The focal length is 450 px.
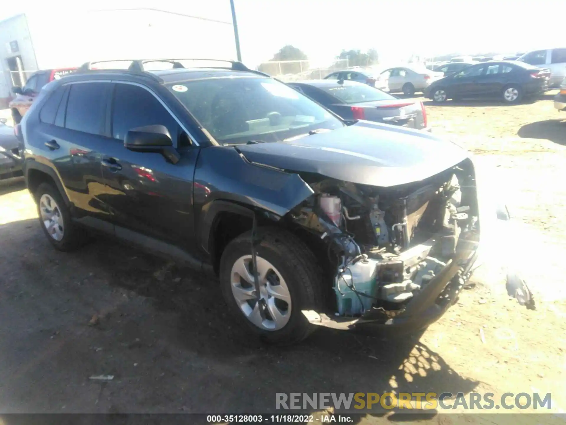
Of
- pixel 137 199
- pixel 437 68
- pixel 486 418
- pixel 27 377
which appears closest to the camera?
pixel 486 418

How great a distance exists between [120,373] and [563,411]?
9.22 feet

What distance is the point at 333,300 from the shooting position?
2922 millimetres

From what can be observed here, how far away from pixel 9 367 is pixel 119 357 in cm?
78

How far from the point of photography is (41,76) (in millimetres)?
12500

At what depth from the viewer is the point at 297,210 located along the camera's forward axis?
9.46 ft

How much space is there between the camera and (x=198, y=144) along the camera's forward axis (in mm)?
3318

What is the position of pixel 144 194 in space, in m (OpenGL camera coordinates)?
(-1.14, 0.15, -3.67)

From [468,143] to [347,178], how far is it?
831 cm

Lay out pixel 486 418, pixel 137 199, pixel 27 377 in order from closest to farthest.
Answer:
pixel 486 418
pixel 27 377
pixel 137 199

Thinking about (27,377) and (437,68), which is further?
(437,68)

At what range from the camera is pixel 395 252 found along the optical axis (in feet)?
9.37

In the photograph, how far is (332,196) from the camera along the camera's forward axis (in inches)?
113

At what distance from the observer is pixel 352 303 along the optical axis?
279 centimetres

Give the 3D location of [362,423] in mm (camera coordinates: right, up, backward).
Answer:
(463, -1229, -2615)

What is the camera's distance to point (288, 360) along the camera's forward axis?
3164 mm

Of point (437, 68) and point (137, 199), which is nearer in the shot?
point (137, 199)

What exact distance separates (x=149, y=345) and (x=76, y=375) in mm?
528

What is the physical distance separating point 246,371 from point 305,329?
0.51m

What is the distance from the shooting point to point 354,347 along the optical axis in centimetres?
328

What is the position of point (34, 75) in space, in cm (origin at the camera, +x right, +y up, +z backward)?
(-712, 392, -1286)

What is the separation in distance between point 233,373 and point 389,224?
1.46 m

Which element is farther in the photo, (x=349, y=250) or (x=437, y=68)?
(x=437, y=68)
